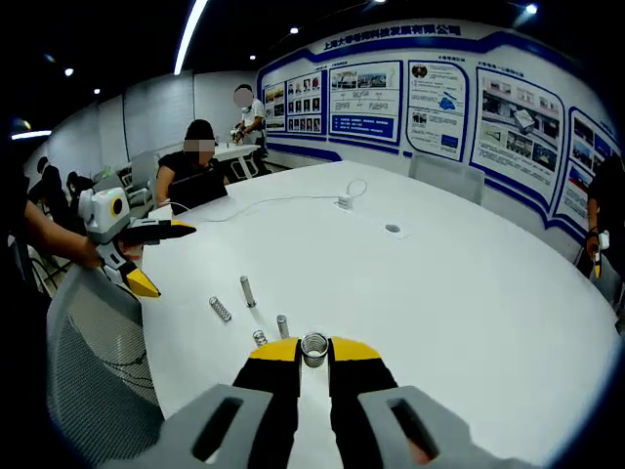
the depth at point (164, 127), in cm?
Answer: 292.9cm
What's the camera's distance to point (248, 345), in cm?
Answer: 24.7cm
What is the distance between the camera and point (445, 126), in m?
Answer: 1.495m
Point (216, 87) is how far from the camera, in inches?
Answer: 126.7in
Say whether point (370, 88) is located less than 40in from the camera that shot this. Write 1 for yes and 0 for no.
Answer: 0
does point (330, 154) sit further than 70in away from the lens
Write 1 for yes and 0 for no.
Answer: 1
